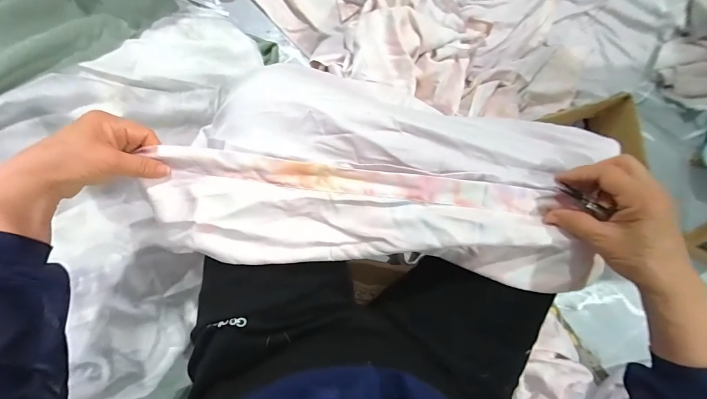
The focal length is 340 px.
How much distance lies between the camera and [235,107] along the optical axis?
0.37 meters

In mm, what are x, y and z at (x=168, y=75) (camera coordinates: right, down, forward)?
(-353, -235, 652)

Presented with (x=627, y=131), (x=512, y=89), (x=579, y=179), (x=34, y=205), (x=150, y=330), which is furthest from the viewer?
(x=512, y=89)

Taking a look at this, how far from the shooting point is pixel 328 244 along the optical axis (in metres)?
0.38

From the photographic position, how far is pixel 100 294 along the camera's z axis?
0.50 m

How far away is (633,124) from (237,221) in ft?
2.60

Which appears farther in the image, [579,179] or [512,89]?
[512,89]

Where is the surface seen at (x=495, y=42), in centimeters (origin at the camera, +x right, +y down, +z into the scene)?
(34.9, -38.6, 83.9)

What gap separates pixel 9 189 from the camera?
11.02 inches

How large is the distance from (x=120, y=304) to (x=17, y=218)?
275 millimetres

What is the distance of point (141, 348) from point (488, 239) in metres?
0.54

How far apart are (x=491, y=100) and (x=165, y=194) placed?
2.314 feet

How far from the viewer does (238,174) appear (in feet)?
1.21

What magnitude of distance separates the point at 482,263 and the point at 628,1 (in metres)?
0.88

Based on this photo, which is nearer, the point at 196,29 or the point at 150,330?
the point at 150,330

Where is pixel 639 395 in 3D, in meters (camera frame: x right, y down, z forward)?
(0.272, 0.185, 0.325)

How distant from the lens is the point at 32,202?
29.4 centimetres

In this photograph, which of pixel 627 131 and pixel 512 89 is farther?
pixel 512 89

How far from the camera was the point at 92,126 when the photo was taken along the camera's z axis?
33.0 cm

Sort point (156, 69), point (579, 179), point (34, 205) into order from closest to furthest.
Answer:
point (34, 205) < point (579, 179) < point (156, 69)

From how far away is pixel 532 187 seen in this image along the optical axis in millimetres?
355

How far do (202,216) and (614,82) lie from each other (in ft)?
3.35

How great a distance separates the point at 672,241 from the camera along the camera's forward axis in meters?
0.30
